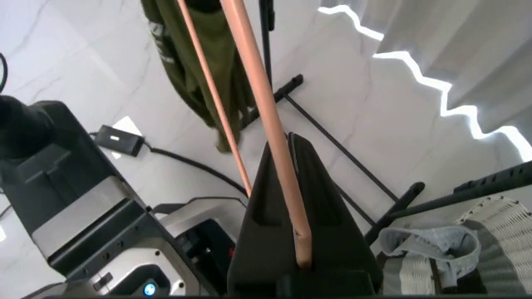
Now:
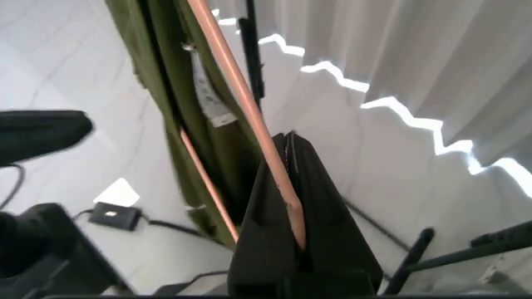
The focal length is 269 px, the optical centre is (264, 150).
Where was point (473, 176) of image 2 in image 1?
[474, 140]
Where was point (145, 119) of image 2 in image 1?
[151, 49]
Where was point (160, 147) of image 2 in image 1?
[165, 79]
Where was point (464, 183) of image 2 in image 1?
[463, 145]
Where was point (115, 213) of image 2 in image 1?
[118, 138]
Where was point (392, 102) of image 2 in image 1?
[406, 56]
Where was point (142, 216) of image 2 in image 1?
[144, 143]
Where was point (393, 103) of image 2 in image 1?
[406, 57]
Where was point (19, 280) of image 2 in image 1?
[27, 162]
